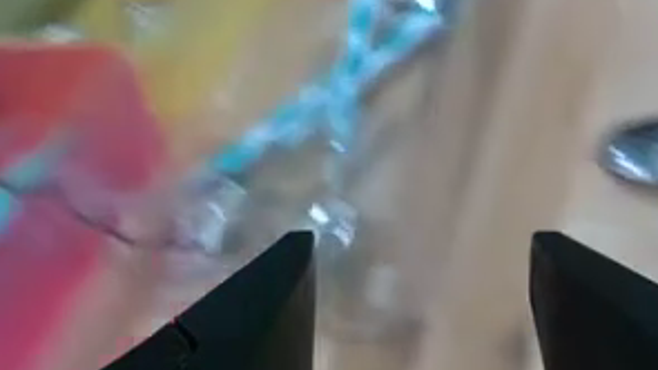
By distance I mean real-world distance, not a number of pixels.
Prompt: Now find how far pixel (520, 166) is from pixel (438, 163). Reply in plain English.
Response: Measured in 3D, the distance from pixel (438, 163) to pixel (520, 166) is 0.039 metres.

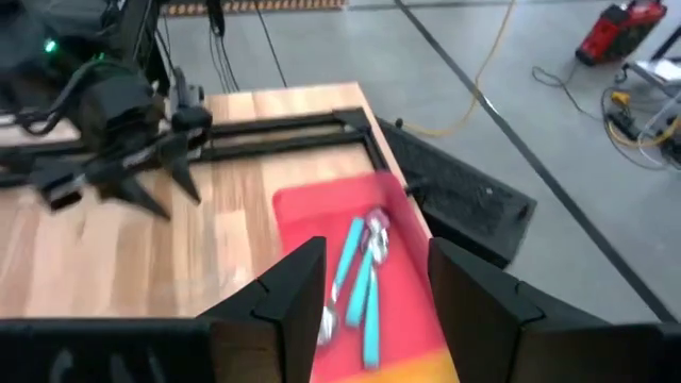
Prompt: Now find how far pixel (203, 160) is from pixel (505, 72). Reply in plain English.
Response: Measured in 3D, the distance from pixel (505, 72) to pixel (203, 160) is 2.556 metres.

